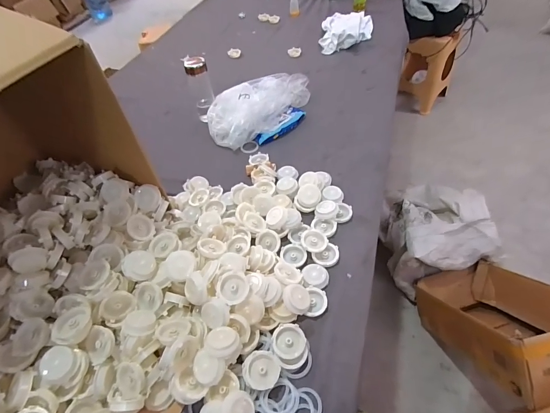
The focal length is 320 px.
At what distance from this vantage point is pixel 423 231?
117.6 cm

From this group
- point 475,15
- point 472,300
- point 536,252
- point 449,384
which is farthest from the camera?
point 475,15

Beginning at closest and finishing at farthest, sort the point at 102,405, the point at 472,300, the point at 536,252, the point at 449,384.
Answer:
the point at 102,405 → the point at 449,384 → the point at 472,300 → the point at 536,252

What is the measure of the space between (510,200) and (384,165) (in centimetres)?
145.4

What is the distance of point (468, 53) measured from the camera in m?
2.21

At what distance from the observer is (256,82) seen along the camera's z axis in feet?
3.71

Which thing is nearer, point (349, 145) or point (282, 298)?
point (282, 298)

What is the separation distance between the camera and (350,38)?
138.8 centimetres

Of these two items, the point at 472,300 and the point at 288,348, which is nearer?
the point at 288,348

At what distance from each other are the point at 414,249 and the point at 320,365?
70.7 cm

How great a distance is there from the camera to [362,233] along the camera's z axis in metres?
0.76

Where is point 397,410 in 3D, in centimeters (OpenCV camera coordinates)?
(44.2, 73.7, 114.6)

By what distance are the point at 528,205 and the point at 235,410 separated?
195.7 centimetres

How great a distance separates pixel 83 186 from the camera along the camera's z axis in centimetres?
68.1

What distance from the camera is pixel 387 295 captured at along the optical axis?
1.35 meters

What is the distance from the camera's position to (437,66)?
2.11 m

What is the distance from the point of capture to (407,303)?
1.33 metres

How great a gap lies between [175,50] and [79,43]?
1.13m

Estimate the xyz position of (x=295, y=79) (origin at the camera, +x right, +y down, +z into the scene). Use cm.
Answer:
(7.7, -46.9, 117.5)

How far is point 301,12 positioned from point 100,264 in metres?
1.77

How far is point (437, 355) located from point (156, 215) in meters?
1.18

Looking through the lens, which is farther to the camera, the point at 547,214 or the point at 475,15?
the point at 475,15

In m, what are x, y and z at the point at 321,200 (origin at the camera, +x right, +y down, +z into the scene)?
(0.118, -0.016, 0.812)
